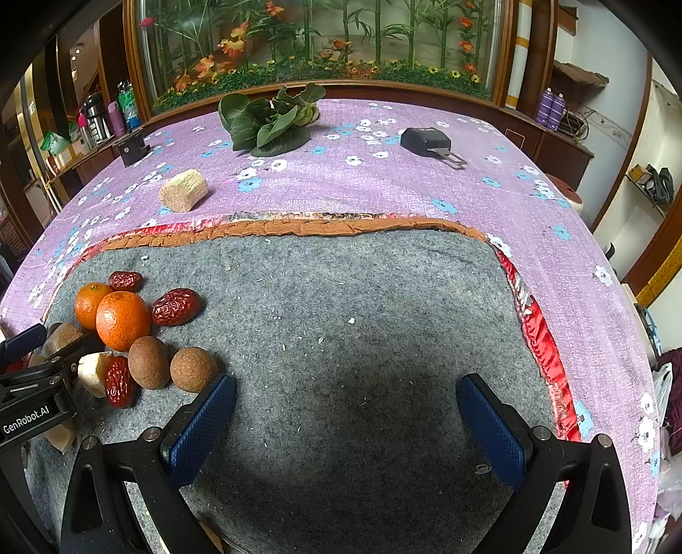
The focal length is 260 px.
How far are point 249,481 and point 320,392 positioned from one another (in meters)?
0.05

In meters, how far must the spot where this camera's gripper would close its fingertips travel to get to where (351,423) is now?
0.03

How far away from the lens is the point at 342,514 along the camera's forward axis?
3.15 inches

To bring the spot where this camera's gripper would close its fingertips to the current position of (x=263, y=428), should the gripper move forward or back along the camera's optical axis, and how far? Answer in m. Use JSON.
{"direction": "back", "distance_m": 0.028}

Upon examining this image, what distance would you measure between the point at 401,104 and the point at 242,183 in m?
0.43

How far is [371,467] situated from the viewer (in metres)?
0.09

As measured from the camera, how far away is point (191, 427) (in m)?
0.07

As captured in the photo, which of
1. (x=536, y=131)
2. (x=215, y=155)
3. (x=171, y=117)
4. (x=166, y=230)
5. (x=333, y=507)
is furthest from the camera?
(x=171, y=117)

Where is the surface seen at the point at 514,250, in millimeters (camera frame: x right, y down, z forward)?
(137, -42, 174)

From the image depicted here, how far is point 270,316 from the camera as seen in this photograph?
0.13 metres

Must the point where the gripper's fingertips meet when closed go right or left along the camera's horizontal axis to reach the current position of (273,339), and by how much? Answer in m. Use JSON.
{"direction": "left", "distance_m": 0.036}

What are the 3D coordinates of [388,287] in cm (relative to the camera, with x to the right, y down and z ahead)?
(2.5, -0.9, 14.4)

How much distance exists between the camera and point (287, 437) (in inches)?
3.92

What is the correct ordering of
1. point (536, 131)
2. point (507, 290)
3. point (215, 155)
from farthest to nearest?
point (536, 131)
point (215, 155)
point (507, 290)

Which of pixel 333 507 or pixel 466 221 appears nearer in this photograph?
pixel 333 507

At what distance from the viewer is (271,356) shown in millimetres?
122

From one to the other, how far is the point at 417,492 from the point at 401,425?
0.03 metres

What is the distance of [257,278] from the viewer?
149 millimetres

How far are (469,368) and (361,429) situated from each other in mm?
60

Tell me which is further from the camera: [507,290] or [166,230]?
[166,230]

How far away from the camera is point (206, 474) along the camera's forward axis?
86 millimetres

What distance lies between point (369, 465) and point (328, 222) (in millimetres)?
143

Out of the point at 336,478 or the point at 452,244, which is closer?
the point at 336,478

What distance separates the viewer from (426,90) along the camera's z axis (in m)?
0.85

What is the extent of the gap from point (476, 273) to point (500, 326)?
0.112ft

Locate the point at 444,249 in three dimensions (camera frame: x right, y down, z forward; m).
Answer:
(0.061, -0.033, 0.149)

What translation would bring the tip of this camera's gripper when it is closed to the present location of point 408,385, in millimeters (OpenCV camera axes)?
(29, 1, -16)
